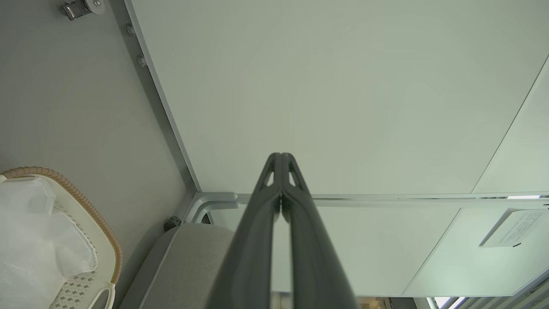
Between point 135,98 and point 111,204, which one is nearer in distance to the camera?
point 111,204

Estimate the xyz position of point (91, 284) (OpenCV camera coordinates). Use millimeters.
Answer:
(-356, 266, 383)

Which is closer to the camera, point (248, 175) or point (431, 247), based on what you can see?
point (248, 175)

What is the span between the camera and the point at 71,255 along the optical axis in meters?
0.384

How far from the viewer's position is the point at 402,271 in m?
1.191

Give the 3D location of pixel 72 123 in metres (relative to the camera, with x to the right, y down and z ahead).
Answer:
(-0.461, -0.055, 0.457)

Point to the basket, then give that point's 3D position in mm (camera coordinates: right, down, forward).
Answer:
(89,208), at (-322, 105, 351)

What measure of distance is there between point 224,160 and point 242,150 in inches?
3.58

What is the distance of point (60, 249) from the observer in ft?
1.228

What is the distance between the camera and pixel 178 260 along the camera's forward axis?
0.597 m

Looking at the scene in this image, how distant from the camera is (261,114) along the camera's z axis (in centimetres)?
68.5

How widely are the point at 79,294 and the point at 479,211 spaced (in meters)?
1.339

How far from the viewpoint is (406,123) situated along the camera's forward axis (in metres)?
0.648

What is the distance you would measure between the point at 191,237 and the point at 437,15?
2.942 ft

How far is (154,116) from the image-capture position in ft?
2.415

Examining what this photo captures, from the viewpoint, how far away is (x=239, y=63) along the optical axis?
1.954 feet

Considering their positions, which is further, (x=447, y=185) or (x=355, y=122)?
(x=447, y=185)

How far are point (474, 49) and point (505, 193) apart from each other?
66.9 centimetres
